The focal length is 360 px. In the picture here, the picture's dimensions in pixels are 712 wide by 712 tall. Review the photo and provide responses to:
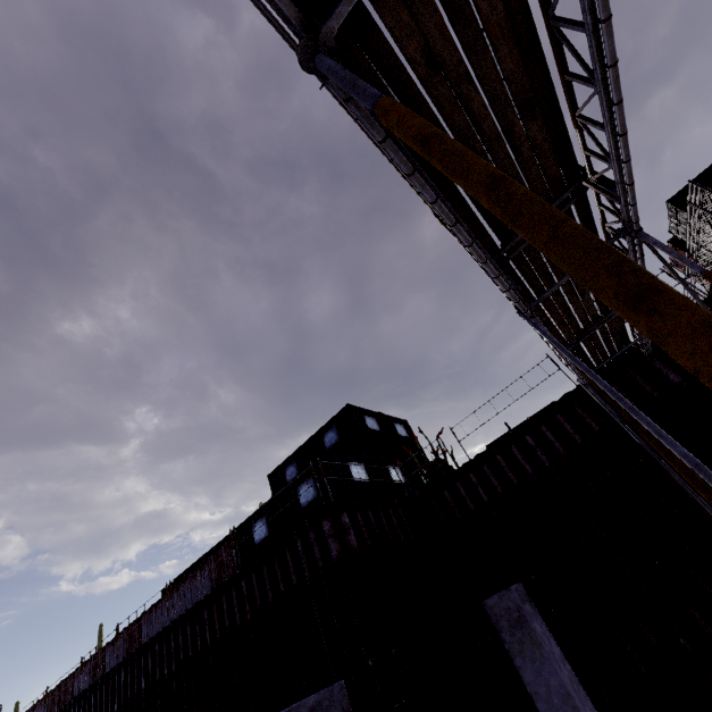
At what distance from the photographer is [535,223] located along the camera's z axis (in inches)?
34.8

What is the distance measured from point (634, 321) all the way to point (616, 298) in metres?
0.06

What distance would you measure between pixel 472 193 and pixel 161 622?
2174cm

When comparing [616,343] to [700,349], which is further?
[616,343]

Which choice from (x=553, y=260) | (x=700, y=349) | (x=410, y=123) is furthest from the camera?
(x=410, y=123)

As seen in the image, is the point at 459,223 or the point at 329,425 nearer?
the point at 459,223

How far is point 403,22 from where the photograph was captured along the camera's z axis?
261 cm

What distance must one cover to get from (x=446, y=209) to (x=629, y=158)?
1906mm

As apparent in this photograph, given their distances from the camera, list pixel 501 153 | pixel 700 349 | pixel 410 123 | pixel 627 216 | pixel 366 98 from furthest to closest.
pixel 627 216, pixel 501 153, pixel 366 98, pixel 410 123, pixel 700 349

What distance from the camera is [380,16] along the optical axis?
2.54 metres

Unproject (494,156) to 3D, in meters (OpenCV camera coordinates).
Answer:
(1.39, -2.01, 3.68)

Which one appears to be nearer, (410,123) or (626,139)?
(410,123)

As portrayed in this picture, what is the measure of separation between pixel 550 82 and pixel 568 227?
3574 millimetres

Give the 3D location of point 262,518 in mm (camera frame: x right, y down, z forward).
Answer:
(-3606, 6298, 14001)

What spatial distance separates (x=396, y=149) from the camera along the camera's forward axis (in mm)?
2503

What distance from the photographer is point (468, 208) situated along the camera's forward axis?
402 cm

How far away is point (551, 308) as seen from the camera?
6.27 m

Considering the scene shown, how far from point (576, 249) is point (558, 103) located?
12.4 feet

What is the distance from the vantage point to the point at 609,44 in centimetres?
254

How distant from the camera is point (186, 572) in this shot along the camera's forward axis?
1623 centimetres

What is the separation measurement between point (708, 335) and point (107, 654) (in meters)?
27.3

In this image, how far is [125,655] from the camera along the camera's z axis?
1746 centimetres

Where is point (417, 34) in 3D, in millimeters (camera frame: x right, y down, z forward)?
(450, -2358, 2692)
